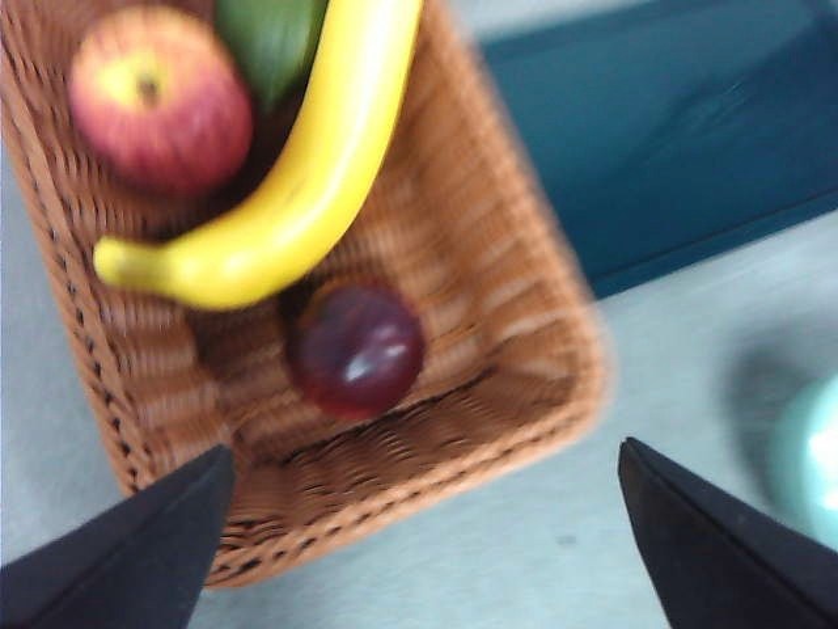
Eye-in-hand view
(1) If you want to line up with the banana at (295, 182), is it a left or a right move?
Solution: Left
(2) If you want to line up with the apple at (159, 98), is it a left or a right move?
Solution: Left
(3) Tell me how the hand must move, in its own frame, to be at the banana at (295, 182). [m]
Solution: Left by 0.059 metres, then up by 0.034 metres, then forward by 0.158 metres
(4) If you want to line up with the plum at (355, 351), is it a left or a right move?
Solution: Left
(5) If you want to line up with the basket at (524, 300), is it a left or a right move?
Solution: Right
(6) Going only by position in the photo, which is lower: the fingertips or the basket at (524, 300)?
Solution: The fingertips
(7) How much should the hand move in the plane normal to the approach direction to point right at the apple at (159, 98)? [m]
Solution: Left by 0.106 metres, then up by 0.068 metres
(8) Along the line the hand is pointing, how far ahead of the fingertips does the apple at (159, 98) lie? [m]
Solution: 0.143 metres
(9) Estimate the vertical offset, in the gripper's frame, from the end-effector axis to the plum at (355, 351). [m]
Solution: Down by 0.022 metres
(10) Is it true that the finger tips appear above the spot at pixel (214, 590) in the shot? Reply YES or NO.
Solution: YES
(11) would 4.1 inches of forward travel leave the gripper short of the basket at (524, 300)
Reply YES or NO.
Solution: YES
